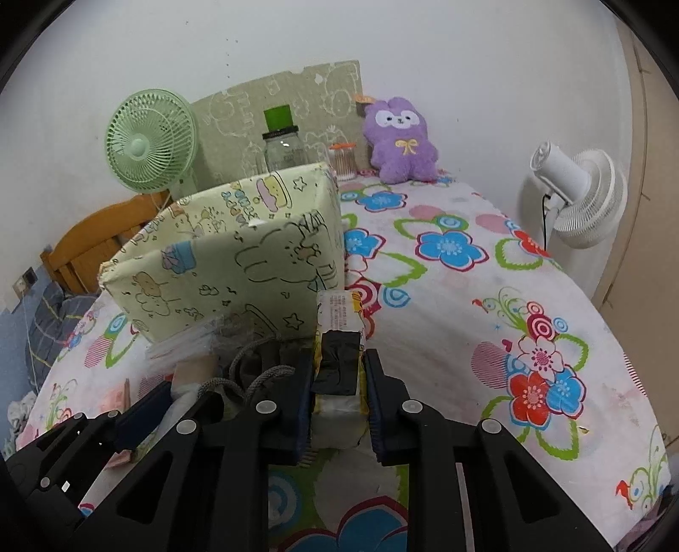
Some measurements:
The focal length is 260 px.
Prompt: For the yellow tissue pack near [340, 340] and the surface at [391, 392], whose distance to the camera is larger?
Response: The yellow tissue pack near [340, 340]

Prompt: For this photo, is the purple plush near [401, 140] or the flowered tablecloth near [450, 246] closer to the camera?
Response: The flowered tablecloth

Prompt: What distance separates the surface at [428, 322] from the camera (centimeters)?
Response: 19.1 centimeters

